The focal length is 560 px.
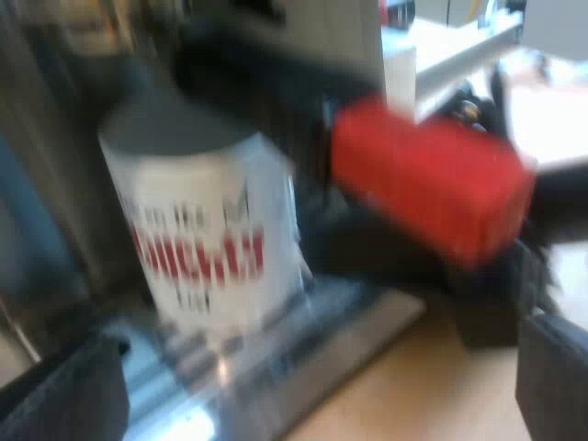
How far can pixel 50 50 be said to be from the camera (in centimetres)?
23.9

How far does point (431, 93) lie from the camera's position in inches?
23.18

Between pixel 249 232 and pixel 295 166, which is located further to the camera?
pixel 249 232

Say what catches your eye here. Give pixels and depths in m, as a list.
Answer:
- pale wooden table (404, 386): 0.309 m

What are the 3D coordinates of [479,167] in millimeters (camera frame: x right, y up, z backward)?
(39, 15, -121)

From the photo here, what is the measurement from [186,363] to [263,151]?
0.358ft

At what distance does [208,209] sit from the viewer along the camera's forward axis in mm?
224

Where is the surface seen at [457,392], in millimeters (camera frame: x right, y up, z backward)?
(84, -86, -305)

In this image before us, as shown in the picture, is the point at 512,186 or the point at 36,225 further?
the point at 36,225

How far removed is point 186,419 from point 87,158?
137 mm

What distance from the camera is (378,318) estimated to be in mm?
298

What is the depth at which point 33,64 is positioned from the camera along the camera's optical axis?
0.790 ft

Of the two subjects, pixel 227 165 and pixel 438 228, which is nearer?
pixel 438 228

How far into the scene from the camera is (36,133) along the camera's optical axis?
0.261m

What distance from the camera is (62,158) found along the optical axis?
274 millimetres

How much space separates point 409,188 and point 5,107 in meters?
0.200

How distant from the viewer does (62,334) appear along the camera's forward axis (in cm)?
28.0

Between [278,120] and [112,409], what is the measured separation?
0.084 m
